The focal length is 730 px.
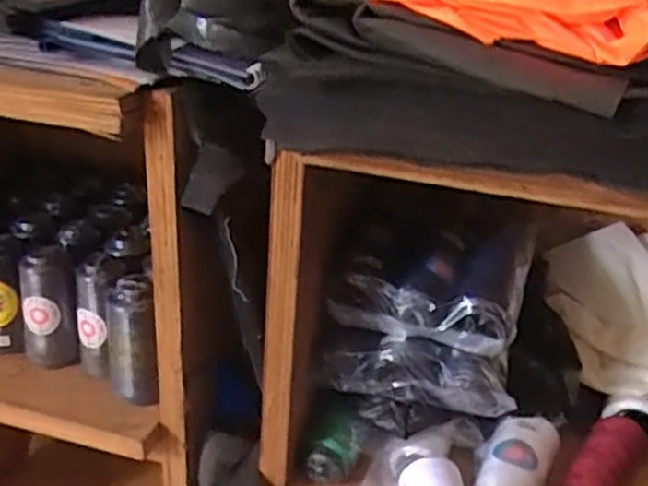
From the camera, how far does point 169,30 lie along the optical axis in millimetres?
513

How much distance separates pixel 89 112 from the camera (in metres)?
0.479

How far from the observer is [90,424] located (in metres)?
0.613

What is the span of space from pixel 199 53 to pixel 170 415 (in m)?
0.299

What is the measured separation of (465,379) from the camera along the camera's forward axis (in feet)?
1.858

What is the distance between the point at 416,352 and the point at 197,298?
0.179m

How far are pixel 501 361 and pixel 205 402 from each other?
25.2cm

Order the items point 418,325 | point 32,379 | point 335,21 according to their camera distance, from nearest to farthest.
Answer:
1. point 335,21
2. point 418,325
3. point 32,379

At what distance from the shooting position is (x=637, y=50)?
1.190ft

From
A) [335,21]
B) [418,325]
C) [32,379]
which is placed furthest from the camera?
[32,379]

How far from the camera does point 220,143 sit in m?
0.513

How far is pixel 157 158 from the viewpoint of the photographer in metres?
0.511

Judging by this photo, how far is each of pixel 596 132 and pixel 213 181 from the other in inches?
10.01

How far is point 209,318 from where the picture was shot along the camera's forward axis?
1.980ft

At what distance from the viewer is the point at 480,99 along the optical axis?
38.3cm

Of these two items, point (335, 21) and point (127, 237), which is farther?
point (127, 237)

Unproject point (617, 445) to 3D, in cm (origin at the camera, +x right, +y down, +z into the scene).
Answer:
(24.7, 17.1, 62.8)

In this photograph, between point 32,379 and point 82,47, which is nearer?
point 82,47

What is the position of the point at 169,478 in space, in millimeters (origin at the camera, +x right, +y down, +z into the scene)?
(-135, 205, 632)

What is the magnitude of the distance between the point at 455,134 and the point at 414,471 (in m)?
0.308

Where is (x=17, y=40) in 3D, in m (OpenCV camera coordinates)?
(-0.218, -0.144, 0.511)

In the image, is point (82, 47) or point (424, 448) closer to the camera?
point (82, 47)

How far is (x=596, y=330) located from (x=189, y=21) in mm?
465
